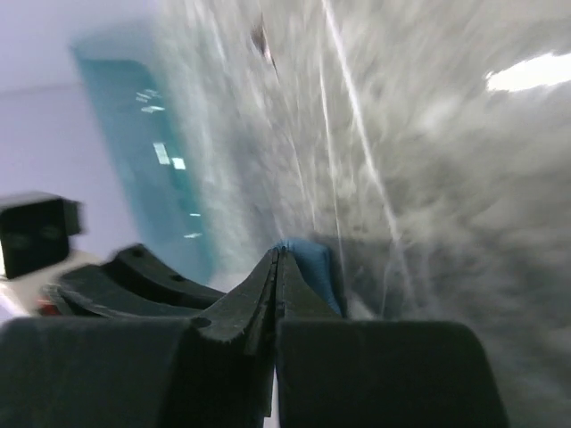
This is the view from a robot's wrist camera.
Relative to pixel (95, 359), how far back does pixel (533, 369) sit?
Around 4.1 cm.
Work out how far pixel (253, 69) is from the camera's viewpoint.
Around 15.3 cm.
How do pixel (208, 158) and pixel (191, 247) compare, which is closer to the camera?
Pixel (208, 158).
